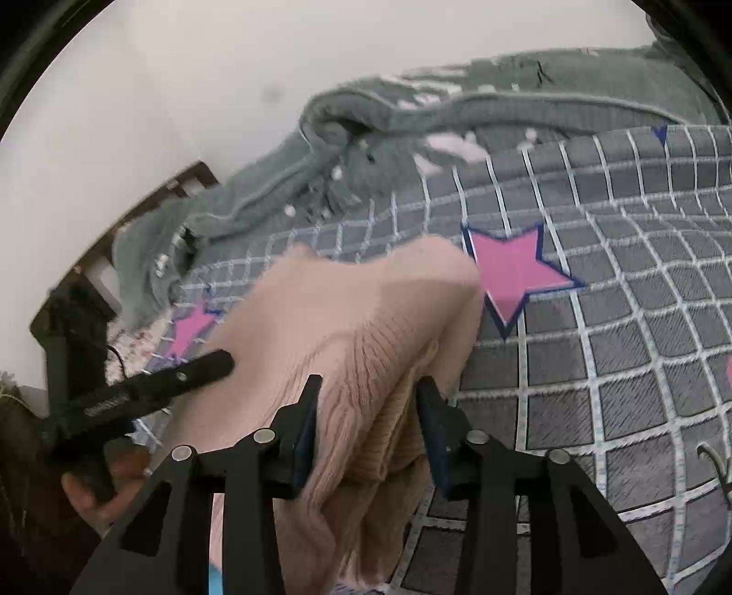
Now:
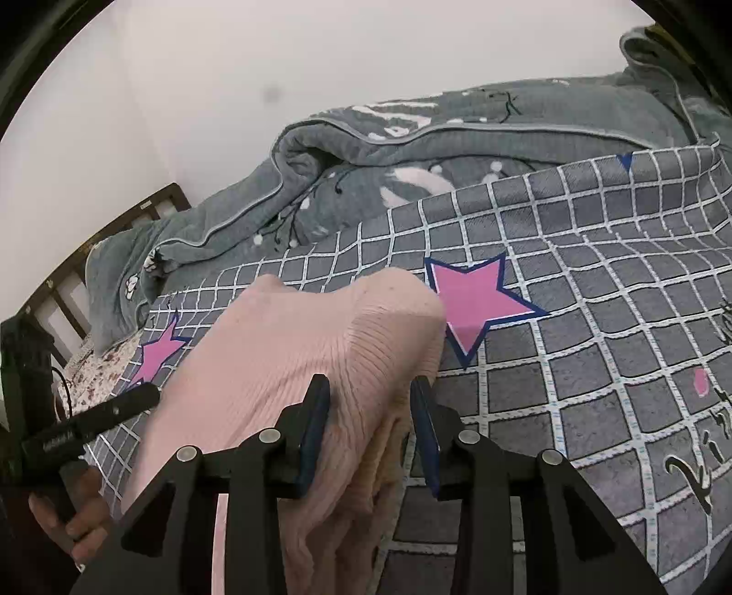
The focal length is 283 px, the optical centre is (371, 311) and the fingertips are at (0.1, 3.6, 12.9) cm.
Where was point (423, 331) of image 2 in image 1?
[452, 303]
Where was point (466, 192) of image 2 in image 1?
[502, 159]
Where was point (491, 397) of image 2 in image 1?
[530, 369]
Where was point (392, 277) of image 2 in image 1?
[426, 248]
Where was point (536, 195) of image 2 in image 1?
[573, 164]
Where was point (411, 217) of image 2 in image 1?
[446, 185]
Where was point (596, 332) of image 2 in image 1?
[635, 308]
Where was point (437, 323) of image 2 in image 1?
[467, 295]
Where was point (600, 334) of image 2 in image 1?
[639, 310]
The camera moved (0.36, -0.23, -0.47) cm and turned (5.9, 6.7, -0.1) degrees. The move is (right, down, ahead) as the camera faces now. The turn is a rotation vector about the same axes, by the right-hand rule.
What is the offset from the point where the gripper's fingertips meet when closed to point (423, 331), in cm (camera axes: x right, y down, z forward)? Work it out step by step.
In image 1: (452, 303)
Lens distortion: small
Without the rotation = (452, 303) rotated by (-5.9, -6.7, 0.1) degrees = (417, 332)
Disparity in x = 417 - 423 = -6 px, too small to triangulate
Depth ~ 15.7 cm
Right of the camera = (x - centre x) * depth / focal length = (423 - 371) * 15.7 / 283 = 2.9 cm
Down from the camera = (y - centre y) * depth / focal length = (331 - 311) * 15.7 / 283 = 1.1 cm
Offset = (right, down, depth) - fingertips = (2.9, 1.1, 15.7) - (0.1, 3.6, 12.9) = (2.8, -2.5, 2.8) cm
Between the fingers? no
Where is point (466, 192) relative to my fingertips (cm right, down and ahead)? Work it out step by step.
In image 1: (502, 159)
Lens distortion: too large to triangulate
Depth ~ 28.2 cm
Right of the camera ~ 10.6 cm
Down from the camera ~ -13.3 cm
Offset = (right, down, depth) - fingertips = (10.6, -13.3, 28.2) - (0.1, 3.6, 12.9) = (10.5, -16.9, 15.3) cm
Between the fingers? no
